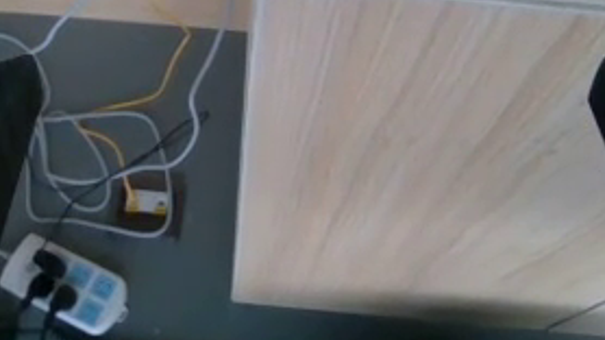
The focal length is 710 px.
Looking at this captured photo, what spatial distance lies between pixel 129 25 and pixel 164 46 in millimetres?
67

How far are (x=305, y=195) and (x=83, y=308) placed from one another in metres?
0.49

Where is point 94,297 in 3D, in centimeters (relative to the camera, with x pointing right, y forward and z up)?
(-27.5, 97.4, -16.7)

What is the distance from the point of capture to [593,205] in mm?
592

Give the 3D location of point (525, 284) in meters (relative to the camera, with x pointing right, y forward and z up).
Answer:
(0.240, 0.813, -0.121)

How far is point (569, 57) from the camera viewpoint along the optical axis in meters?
0.39

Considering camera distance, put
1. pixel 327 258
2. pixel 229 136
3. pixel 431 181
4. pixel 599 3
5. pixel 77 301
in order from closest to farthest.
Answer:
pixel 599 3, pixel 431 181, pixel 327 258, pixel 77 301, pixel 229 136

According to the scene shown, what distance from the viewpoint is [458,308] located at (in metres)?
0.93

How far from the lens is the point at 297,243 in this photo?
71.3 cm

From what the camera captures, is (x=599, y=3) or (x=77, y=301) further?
(x=77, y=301)

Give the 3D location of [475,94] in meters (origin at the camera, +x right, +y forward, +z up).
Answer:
(0.103, 0.435, 0.045)

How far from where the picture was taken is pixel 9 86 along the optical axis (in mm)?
115

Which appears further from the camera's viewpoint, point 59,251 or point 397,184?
point 59,251

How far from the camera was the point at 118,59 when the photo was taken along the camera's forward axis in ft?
3.57

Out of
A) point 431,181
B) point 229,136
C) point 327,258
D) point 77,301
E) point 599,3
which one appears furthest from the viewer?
point 229,136

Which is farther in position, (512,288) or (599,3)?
(512,288)

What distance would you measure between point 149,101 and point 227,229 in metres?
0.22

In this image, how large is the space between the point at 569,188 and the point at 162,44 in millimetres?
713

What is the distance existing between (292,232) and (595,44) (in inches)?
14.35

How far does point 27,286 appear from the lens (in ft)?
3.13

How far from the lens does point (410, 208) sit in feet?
2.02

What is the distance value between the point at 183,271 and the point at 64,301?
16.1 centimetres

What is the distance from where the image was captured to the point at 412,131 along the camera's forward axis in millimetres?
483
